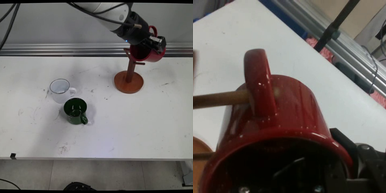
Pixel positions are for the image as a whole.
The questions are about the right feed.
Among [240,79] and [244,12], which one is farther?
[244,12]

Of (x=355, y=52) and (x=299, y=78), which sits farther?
(x=355, y=52)

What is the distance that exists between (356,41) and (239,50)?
0.500 meters

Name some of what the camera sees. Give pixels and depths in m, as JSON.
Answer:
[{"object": "stand peg", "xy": [218, 99], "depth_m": 0.139}]

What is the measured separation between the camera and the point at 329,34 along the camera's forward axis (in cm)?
68.5

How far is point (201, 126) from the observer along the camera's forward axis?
0.441 m

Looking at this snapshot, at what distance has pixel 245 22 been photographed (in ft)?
2.010

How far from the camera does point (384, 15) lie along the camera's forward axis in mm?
892

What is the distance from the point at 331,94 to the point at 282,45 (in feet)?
0.587

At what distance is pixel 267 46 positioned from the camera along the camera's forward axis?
60.3cm

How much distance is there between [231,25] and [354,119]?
0.375 meters

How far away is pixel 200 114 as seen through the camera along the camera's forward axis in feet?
1.484

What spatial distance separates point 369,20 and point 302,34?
25.9 cm

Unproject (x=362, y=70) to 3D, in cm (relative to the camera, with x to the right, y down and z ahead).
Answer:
(24.8, -8.9, 83.3)

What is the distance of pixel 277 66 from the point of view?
0.585 m

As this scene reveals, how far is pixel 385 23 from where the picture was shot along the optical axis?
91.0cm

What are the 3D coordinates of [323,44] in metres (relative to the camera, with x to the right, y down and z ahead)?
(0.101, -0.156, 0.722)

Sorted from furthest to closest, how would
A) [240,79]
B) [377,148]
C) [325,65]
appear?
[325,65]
[377,148]
[240,79]
